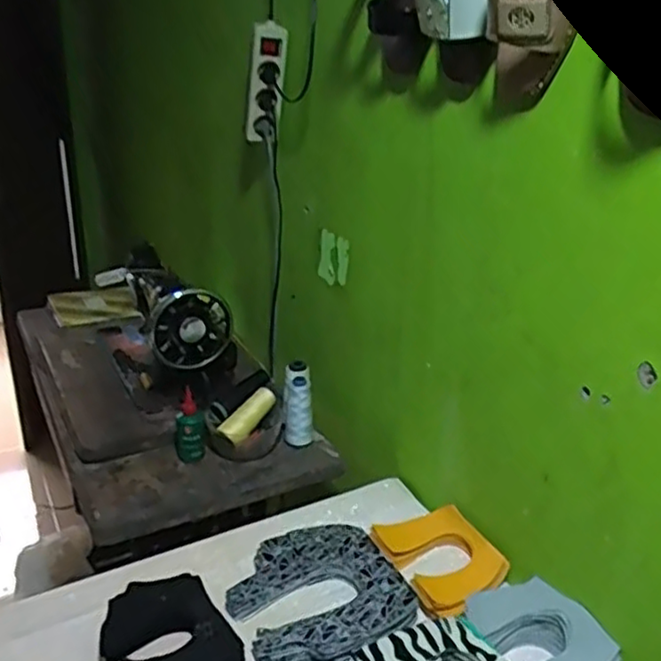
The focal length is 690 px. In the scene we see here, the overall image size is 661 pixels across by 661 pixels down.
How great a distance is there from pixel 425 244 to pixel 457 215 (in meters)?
0.073

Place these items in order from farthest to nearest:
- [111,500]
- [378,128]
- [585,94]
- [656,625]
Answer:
[111,500]
[378,128]
[656,625]
[585,94]

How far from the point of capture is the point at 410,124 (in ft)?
2.742

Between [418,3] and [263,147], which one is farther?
[263,147]

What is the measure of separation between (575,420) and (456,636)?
0.252 m

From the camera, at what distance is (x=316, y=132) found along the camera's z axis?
3.337ft

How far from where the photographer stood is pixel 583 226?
2.137 ft

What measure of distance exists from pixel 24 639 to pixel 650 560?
0.656m

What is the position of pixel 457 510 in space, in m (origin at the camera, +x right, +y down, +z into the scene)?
(0.165, 0.234, 0.897)

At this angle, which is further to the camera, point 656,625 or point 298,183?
point 298,183

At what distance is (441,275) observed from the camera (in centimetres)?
87.4

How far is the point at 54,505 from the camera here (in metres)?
2.127

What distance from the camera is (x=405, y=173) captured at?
2.909 ft

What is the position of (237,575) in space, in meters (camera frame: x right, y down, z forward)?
(-0.112, 0.294, 0.829)

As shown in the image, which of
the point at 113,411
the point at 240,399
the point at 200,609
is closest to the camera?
the point at 200,609

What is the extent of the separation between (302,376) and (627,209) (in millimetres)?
602

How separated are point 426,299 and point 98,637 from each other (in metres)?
0.557

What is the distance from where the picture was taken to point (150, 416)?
116.2cm

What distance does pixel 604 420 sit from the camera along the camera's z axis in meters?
0.663

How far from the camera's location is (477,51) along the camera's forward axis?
0.684m

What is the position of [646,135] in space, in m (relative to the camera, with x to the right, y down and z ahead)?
(0.256, -0.158, 0.558)

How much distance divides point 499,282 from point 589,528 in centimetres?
27.9

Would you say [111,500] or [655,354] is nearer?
[655,354]
